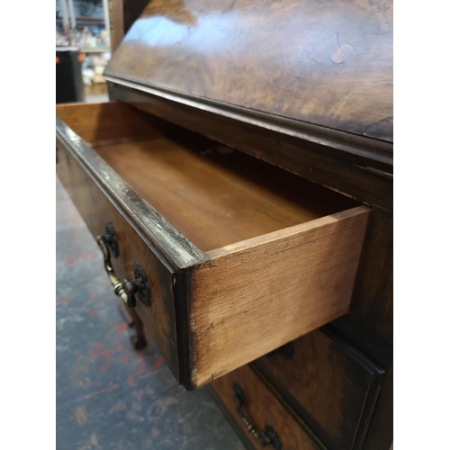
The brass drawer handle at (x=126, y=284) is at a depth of 664 mm.
